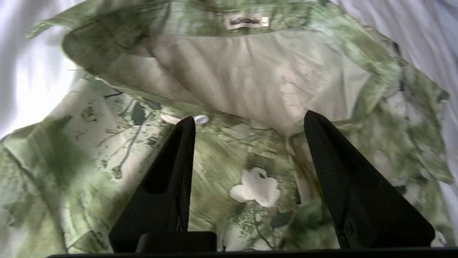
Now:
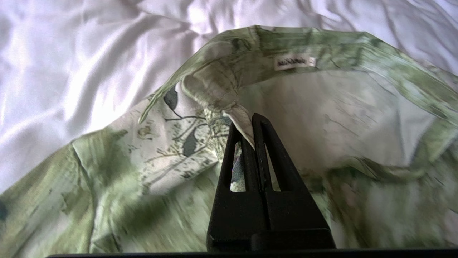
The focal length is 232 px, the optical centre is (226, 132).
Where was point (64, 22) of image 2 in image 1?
out of view
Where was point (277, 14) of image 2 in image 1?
out of view
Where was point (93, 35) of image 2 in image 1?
out of view
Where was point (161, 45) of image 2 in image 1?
out of view
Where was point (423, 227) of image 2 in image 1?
hidden
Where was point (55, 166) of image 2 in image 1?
out of view
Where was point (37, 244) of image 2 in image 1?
out of view
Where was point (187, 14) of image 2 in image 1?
out of view
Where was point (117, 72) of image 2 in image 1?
[40, 40]
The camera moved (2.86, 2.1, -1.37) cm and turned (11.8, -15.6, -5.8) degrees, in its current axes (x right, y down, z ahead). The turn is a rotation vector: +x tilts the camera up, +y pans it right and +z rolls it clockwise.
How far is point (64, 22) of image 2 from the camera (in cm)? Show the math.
In image 1: out of view, so can't triangulate
Estimated depth ≈ 25.9 cm
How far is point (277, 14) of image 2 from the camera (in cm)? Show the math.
In image 1: out of view, so can't triangulate
Estimated depth ≈ 31.4 cm
